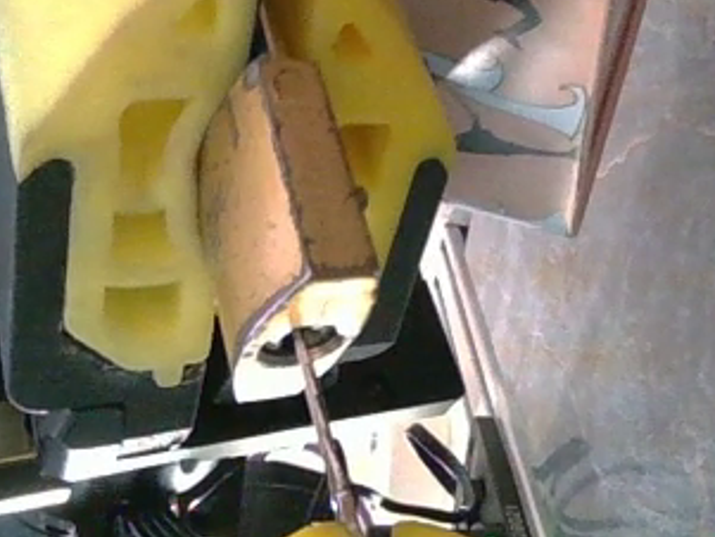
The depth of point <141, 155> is 10.2 centimeters.
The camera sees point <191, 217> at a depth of 10.9 centimeters.
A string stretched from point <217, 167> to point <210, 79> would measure 1.0 centimeters.
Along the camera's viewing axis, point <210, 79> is 9.9 centimeters out.
